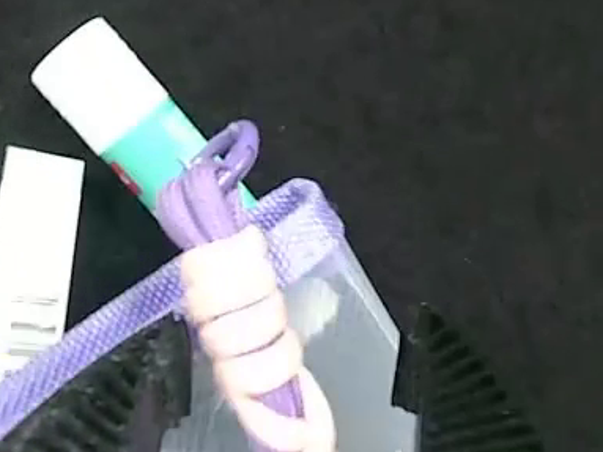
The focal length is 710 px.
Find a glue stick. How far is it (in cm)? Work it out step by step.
Location: (114, 96)
Edge pixels: (87, 143), (157, 80)
Apparent span = √((157 − 87)² + (143 − 80)²) = 94 px
Physical span ≈ 2.0 cm
Distance = focal length × physical span / apparent span = 710 × 2.0 / 94 = 15.1 cm
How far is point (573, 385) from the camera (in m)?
0.185
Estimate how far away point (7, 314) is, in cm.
14.4
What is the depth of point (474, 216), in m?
0.179
